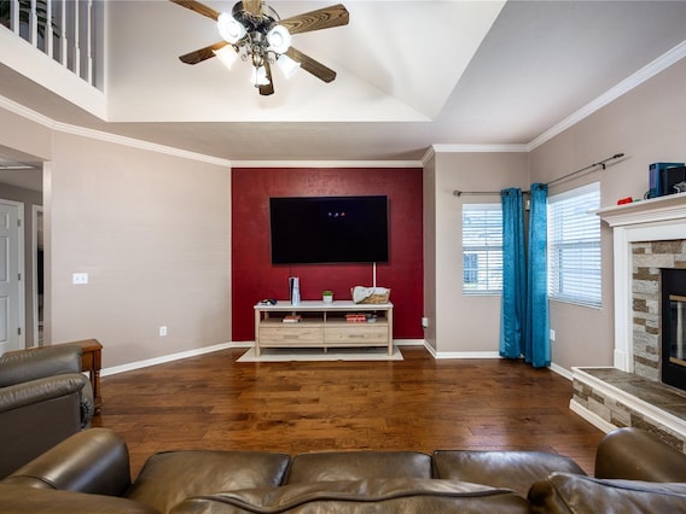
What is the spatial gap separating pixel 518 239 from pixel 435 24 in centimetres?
243

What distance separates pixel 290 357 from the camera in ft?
12.7

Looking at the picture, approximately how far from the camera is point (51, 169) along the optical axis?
3.22 meters

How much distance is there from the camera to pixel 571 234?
306cm

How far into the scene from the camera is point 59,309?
10.6 feet

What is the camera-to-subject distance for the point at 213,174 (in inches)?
169

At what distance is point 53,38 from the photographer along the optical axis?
9.47 ft

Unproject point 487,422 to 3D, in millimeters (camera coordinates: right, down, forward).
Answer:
(1105, 1264, 2287)

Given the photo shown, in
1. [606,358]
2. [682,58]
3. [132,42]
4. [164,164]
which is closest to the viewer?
[682,58]

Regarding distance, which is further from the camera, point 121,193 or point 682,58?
point 121,193

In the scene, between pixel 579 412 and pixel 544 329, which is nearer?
pixel 579 412

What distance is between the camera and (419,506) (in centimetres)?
51

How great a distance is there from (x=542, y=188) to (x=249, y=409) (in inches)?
145

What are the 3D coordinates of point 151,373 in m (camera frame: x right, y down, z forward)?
(-2.09, 1.28, 3.47)

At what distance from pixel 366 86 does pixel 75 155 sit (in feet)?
10.2

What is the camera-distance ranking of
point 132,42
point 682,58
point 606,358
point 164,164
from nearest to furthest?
1. point 682,58
2. point 606,358
3. point 132,42
4. point 164,164

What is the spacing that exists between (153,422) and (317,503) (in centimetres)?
254

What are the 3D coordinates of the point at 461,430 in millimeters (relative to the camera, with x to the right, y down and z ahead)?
(874, 1264, 2200)

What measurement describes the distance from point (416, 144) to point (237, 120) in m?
2.02

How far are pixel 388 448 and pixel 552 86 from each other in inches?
119

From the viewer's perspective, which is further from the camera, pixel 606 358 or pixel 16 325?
pixel 16 325

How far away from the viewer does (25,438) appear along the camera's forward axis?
5.36 feet

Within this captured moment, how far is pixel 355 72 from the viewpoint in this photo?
3.00 m
